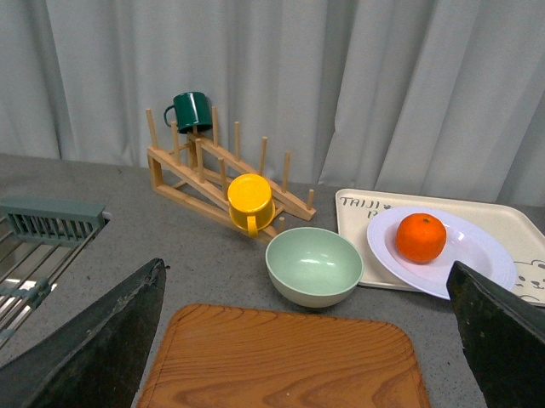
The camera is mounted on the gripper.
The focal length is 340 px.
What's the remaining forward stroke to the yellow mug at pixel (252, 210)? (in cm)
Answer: 35.8
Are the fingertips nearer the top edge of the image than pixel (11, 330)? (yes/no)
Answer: yes
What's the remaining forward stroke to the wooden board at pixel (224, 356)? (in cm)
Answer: 17.5
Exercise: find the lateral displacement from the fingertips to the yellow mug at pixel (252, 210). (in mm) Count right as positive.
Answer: -39
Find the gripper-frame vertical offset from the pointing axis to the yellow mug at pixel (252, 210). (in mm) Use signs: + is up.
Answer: -187
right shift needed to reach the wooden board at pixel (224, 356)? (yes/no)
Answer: no
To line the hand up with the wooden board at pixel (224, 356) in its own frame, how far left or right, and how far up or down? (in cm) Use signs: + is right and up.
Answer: -6.5, -27.6
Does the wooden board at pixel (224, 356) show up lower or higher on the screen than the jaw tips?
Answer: lower
